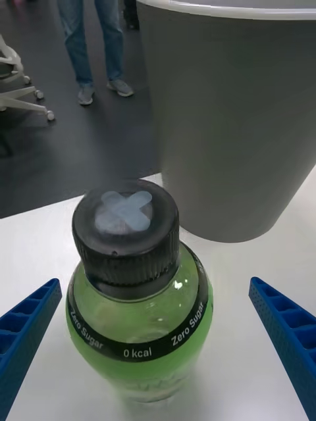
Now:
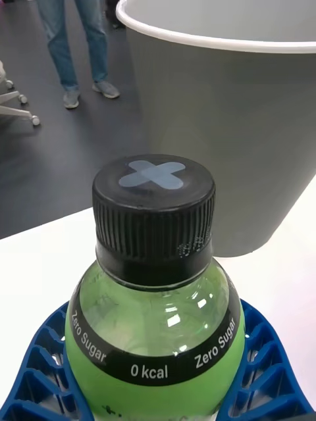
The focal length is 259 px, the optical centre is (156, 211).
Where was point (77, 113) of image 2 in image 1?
[91, 109]
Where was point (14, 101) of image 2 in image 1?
[30, 96]
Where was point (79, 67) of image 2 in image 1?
[95, 65]
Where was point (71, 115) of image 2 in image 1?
[85, 111]
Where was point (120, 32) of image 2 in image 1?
[136, 32]
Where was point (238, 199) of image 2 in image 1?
[241, 179]
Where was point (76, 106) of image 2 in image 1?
[90, 103]
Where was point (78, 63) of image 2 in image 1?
[94, 61]
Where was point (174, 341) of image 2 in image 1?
moved
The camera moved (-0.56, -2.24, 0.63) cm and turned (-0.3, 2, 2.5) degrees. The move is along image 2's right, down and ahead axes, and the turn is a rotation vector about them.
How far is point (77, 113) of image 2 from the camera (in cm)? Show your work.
Match in image 1: (91, 109)
Lens distortion: small
Corrected for the turn = (91, 109) rotated by (0.3, -2, -2.5) degrees = (77, 110)
Parallax in y = 110 - 113 = -3 px, too small to triangulate
Depth ≈ 199.8 cm
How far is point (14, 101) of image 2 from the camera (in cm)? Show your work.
Match in image 1: (30, 96)
Lens distortion: small
Corrected for the turn = (30, 96) rotated by (0.3, -2, -2.5) degrees = (13, 98)
Parallax in y = 98 - 101 = -3 px, too small to triangulate
Depth ≈ 211.0 cm
